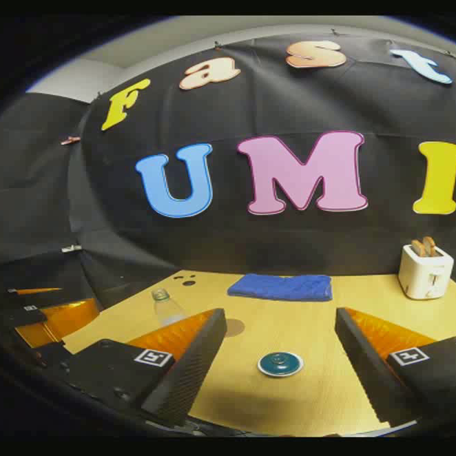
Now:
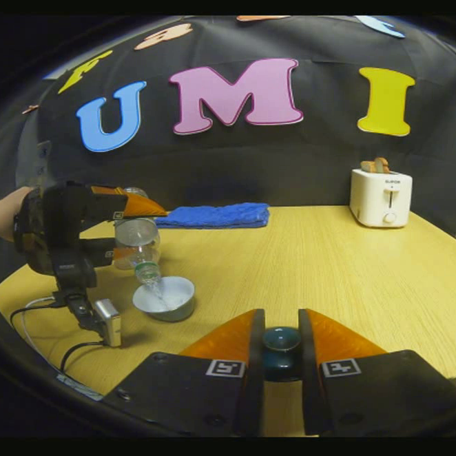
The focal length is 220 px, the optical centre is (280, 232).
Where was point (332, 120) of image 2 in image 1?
[389, 201]
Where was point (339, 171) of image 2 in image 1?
[391, 245]
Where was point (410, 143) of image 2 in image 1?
[454, 216]
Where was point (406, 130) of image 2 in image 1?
[452, 208]
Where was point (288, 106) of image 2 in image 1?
[355, 192]
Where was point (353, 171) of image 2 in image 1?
[405, 250]
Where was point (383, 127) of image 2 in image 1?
[434, 207]
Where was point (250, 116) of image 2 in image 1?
[321, 202]
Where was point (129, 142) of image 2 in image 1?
[201, 212]
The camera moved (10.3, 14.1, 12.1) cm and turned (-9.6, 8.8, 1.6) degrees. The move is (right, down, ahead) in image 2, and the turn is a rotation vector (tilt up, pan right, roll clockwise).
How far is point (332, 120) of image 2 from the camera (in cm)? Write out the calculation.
Same point in image 1: (389, 201)
Lens distortion: too large to triangulate
Depth: about 55.4 cm
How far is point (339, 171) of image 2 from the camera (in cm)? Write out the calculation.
Same point in image 1: (391, 245)
Lens distortion: too large to triangulate
Depth: about 65.1 cm
